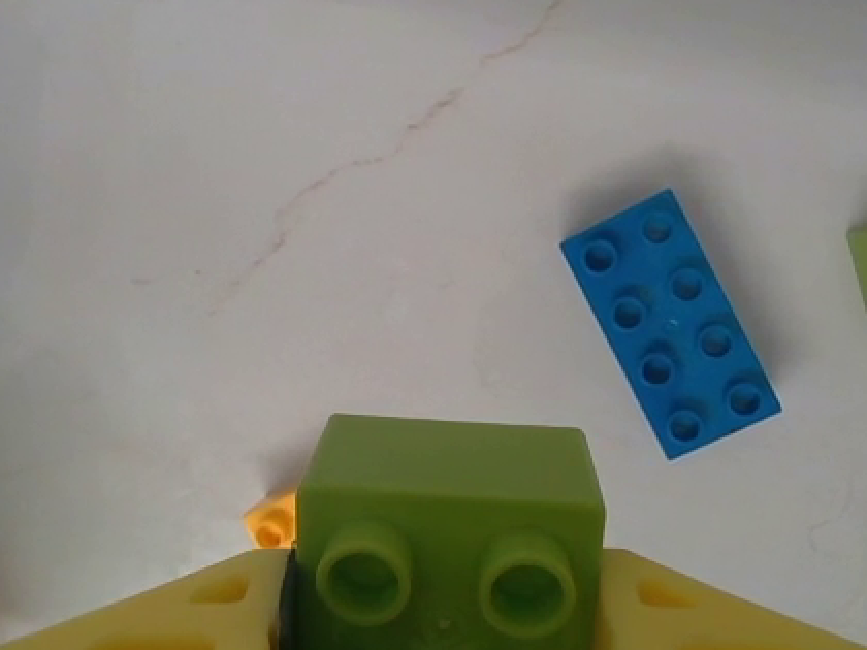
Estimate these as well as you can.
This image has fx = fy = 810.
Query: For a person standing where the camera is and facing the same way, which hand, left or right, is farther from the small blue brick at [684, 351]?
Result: Left
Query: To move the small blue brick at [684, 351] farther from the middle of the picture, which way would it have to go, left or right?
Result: Right
